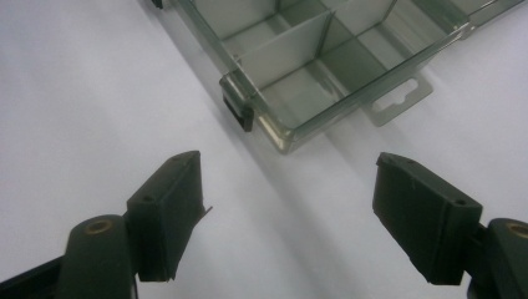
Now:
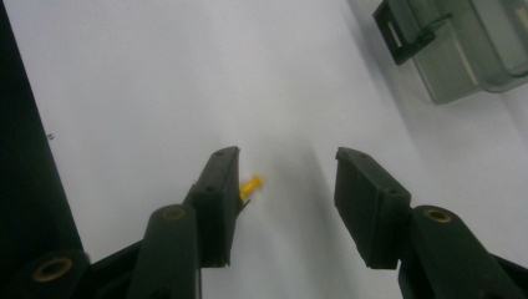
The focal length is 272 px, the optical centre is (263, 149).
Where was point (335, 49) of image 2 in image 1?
[203, 128]
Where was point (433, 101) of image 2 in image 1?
[282, 153]
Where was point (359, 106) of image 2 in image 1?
[226, 167]
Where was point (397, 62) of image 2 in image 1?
[246, 131]
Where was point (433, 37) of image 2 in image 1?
[253, 112]
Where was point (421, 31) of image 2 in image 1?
[242, 108]
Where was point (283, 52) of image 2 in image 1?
[163, 137]
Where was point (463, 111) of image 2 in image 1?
[306, 157]
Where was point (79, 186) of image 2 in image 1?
out of view
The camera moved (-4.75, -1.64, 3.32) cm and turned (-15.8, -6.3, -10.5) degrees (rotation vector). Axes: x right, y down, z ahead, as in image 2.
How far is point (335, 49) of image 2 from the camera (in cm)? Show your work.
In image 1: (203, 128)
Lens distortion: small
Without the rotation = (203, 128) rotated by (15.8, 6.3, 10.5) degrees = (243, 42)
Shift in x = 243 − 335 = -92 px
Pixels from centre = 243 − 263 = -20 px
Depth = (focal length × move right − pixels from centre × move ahead) / shift = (272 × (-4.75) − (-20) × 3.32) / (-92) = (-1292 − (-66.4)) / (-92) = -1225.6 / (-92) = 13.3 cm
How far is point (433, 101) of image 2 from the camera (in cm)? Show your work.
In image 1: (282, 153)
Lens distortion: small
Without the rotation = (282, 153) rotated by (15.8, 6.3, 10.5) degrees = (320, 83)
Shift in x = 320 − 433 = -113 px
Pixels from centre = 320 − 263 = 57 px
Depth = (focal length × move right − pixels from centre × move ahead) / shift = (272 × (-4.75) − 57 × 3.32) / (-113) = (-1292 − 189.24) / (-113) = -1481.24 / (-113) = 13.1 cm
